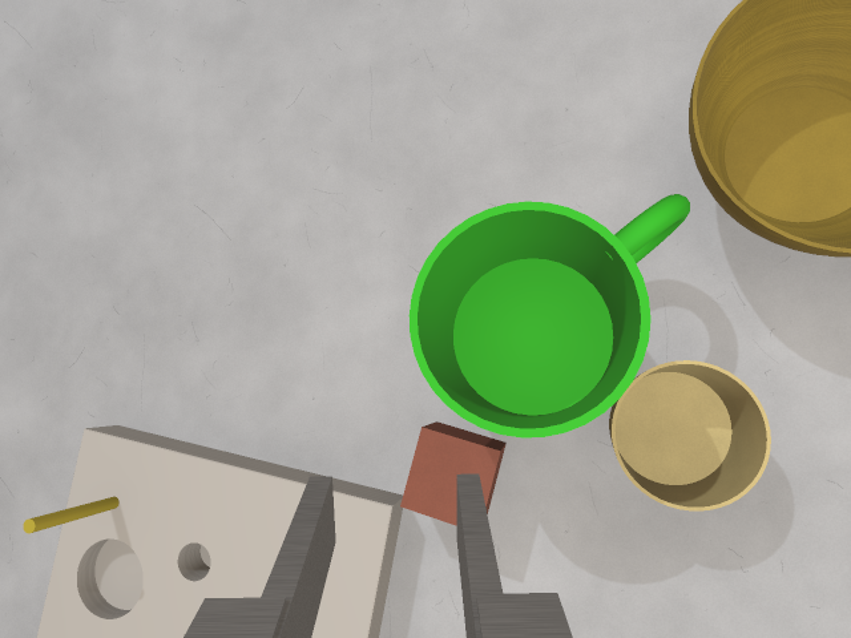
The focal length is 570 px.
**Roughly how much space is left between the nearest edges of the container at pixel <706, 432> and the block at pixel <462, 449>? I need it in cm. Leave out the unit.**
4.5

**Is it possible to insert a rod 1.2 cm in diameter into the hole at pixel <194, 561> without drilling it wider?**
Yes

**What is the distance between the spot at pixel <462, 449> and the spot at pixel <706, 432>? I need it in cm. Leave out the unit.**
10.8

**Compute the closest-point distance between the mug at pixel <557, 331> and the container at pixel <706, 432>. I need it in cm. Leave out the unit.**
0.5

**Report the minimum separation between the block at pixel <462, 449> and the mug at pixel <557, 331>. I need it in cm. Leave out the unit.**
1.2

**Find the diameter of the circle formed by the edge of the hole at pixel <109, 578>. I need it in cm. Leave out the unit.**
3.8

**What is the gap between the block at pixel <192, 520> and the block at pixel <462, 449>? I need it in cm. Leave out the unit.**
0.7

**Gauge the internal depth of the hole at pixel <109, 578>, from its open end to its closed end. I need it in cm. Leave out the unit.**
1.2

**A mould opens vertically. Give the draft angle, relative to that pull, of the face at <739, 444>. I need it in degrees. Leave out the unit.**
5

